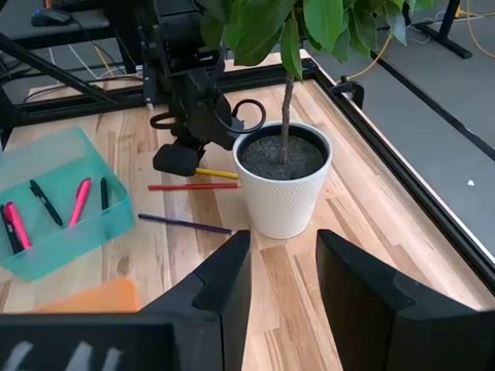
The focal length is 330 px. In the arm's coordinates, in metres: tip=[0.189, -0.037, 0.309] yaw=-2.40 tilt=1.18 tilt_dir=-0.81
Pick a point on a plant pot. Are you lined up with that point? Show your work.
Plant pot: pixel (281, 200)
Where the gripper would land if lowered straight down: below the picture
Gap right in the picture: about 0.013 m
Gap up in the picture: about 0.235 m
Picture right, in the arm's axes = (cos(yaw), sin(yaw)) = (cos(-2.40), sin(-2.40)) = (-0.737, -0.675)
Picture up, in the arm's axes = (-sin(yaw), cos(yaw)) = (0.675, -0.737)
Move = gap right * picture right + gap up * picture up = 0.013 * (-0.737, -0.675) + 0.235 * (0.675, -0.737) = (0.149, -0.182) m
New position = tip + move = (0.189, -0.037) + (0.149, -0.182) = (0.338, -0.219) m
Distance to move = sqrt(0.149^2 + (-0.182)^2) = 0.235 m
Lined up (within 0.02 m)? 0.235 >= 0.02, so no
